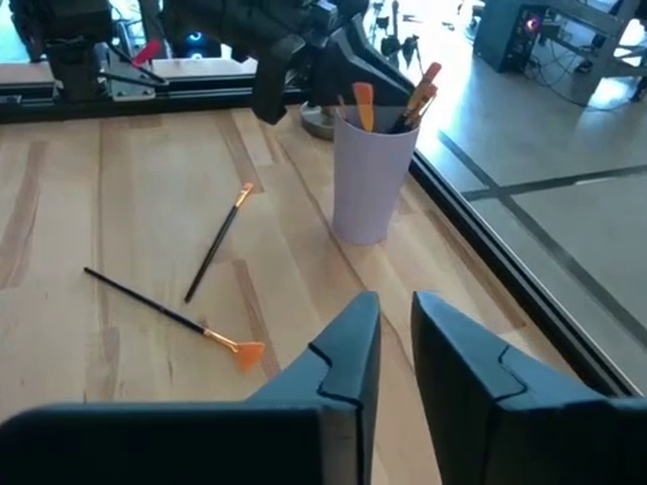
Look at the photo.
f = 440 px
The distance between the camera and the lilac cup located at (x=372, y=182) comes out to 39.1 centimeters.
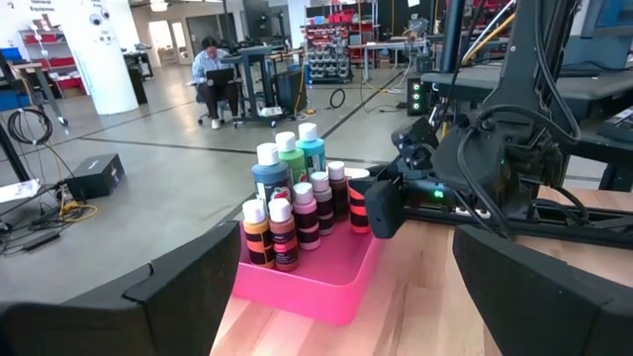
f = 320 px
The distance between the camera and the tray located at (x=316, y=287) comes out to 33.0 centimeters.
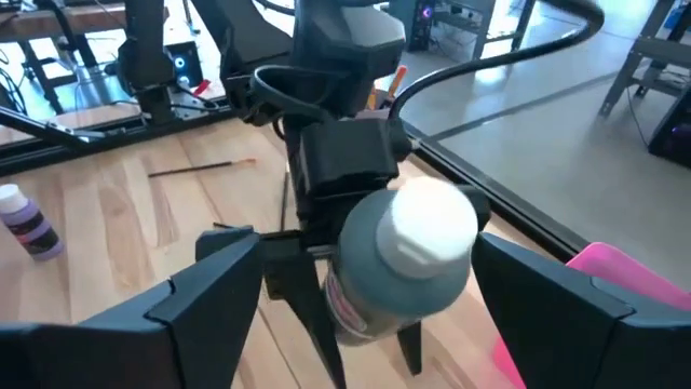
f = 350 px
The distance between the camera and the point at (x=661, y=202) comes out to 182.4 centimeters.
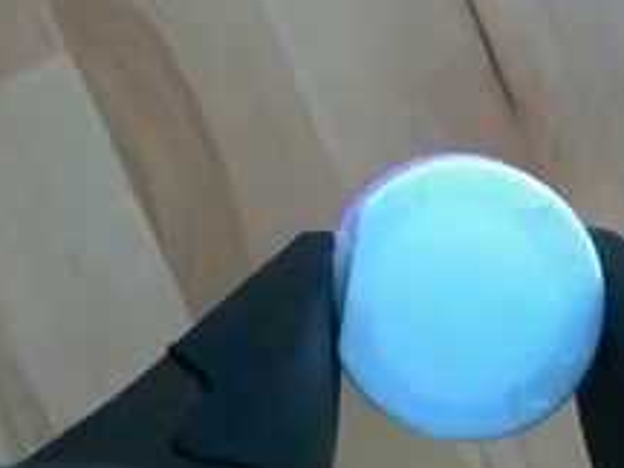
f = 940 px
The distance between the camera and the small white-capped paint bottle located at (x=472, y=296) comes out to 9.0 centimeters.
